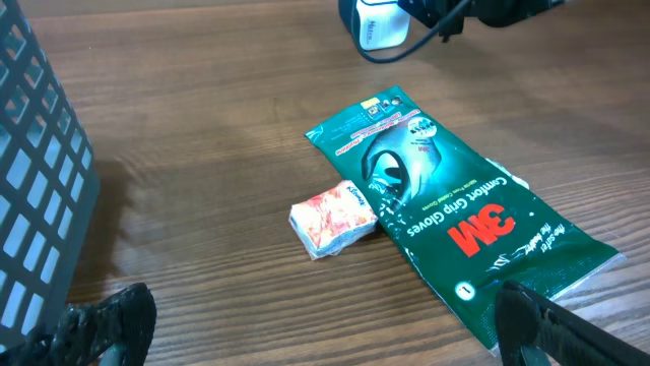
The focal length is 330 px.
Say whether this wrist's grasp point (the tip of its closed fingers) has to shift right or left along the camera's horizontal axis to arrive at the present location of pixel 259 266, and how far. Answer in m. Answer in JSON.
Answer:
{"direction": "left", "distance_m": 0.061}

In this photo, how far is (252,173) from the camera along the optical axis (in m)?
0.369

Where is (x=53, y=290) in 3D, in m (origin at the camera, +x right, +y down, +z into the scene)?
(-0.206, 0.080, 0.246)

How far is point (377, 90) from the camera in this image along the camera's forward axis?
0.474m

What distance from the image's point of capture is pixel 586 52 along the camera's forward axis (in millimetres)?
584

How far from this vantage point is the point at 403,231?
0.319 metres

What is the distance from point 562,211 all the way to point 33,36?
1.679 ft

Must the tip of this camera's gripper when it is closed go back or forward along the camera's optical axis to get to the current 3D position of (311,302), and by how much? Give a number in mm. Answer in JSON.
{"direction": "forward", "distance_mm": 193}

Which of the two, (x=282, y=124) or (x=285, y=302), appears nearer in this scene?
(x=285, y=302)

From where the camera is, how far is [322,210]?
31.1cm

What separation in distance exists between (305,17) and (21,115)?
0.479 metres

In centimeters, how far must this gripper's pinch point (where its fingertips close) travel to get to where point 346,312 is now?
20.6

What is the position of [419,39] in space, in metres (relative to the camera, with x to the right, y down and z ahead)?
(0.163, -0.252, 0.572)

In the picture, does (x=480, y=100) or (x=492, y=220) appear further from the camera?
(x=480, y=100)

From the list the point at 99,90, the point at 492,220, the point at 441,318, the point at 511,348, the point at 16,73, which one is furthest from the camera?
the point at 99,90

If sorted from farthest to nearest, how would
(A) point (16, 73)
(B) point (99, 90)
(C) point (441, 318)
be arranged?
1. (B) point (99, 90)
2. (C) point (441, 318)
3. (A) point (16, 73)

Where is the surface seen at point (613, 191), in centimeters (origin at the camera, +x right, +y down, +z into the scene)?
(34.3, 0.9, 38.8)

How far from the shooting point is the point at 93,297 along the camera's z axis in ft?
0.913

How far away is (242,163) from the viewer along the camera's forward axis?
1.239ft

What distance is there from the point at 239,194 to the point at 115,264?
0.129 metres

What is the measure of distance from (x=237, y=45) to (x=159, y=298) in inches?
15.76

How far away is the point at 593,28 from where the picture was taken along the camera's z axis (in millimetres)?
639

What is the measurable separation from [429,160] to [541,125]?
0.208 metres

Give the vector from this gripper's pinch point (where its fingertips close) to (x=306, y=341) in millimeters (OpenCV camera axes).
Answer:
(-15, 95, 173)

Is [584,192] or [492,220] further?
[584,192]

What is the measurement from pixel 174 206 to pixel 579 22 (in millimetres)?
809

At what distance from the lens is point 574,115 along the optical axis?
0.471 m
